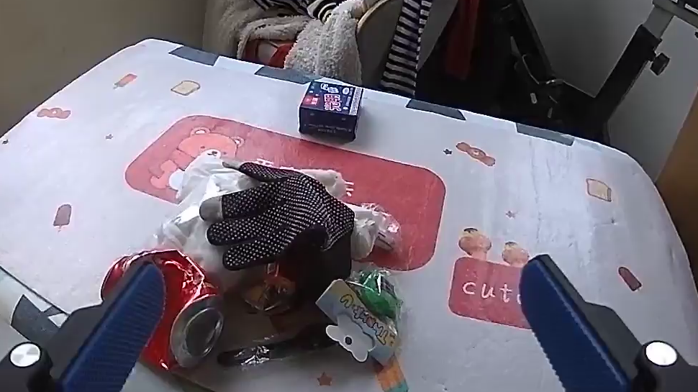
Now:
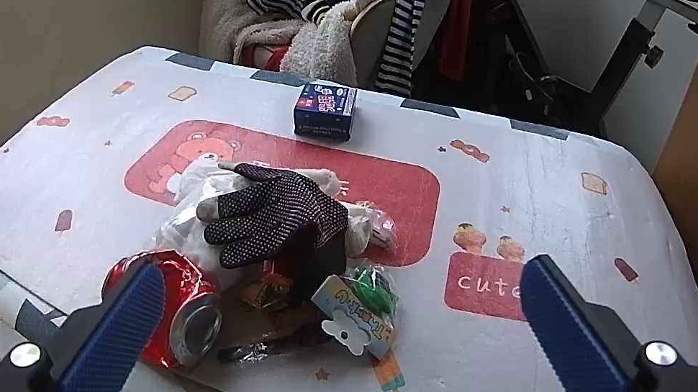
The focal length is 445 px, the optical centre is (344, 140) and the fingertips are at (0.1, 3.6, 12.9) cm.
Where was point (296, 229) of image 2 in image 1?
[302, 232]
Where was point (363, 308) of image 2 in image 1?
[368, 312]
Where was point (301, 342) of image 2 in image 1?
[304, 346]
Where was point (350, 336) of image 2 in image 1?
[354, 342]
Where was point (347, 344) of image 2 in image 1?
[350, 350]
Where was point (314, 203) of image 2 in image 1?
[320, 205]
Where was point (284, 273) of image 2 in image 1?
[288, 276]
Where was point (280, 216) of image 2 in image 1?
[286, 218]
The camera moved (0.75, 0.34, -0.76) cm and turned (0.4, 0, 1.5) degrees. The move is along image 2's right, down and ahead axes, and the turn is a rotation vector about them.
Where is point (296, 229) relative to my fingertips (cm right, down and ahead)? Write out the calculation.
Match in image 1: (302, 232)
Lens distortion: small
Without the rotation = (302, 232) rotated by (-0.4, 0, -1.5) degrees = (304, 236)
Shift in x = 304 − 296 = 8 px, too small to triangulate
Estimated depth ≈ 33.2 cm
Right of the camera ≈ -3.7 cm
Down from the camera ≈ 6.8 cm
Offset = (right, down, depth) − fingertips = (-3.7, 6.8, 33.2) − (0.1, 3.6, 12.9) = (-3.8, 3.2, 20.3) cm
Is that point where the fingertips would close? no
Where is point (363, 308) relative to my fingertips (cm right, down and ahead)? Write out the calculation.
Match in image 1: (368, 312)
Lens distortion: small
Without the rotation = (368, 312) rotated by (-0.4, 0, -1.5) degrees = (373, 315)
Shift in x = 373 − 363 = 10 px
Pixels from centre = 373 − 344 = 29 px
Depth = (focal length × move right − pixels from centre × move ahead) / shift = (445 × 0.75 − 29 × (-0.76)) / 10 = (333.75 − (-22.04)) / 10 = 355.79 / 10 = 35.6 cm
Right of the camera ≈ 1.6 cm
Down from the camera ≈ 14.2 cm
Offset = (right, down, depth) − fingertips = (1.6, 14.2, 35.6) − (0.1, 3.6, 12.9) = (1.5, 10.6, 22.7) cm
Is that point where the fingertips would close? no
